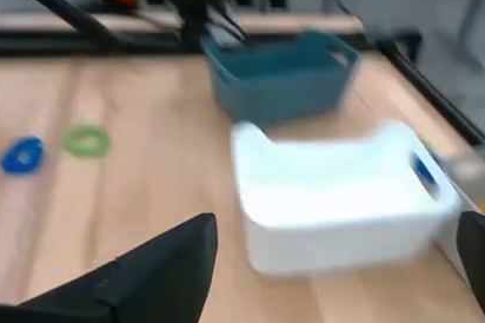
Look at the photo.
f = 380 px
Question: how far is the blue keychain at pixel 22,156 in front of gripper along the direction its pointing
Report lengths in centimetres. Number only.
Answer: 30.1

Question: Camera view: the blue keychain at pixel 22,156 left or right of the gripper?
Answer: left

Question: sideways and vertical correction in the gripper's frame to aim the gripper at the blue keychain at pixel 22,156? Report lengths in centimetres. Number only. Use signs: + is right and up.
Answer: [-32.0, -8.5]

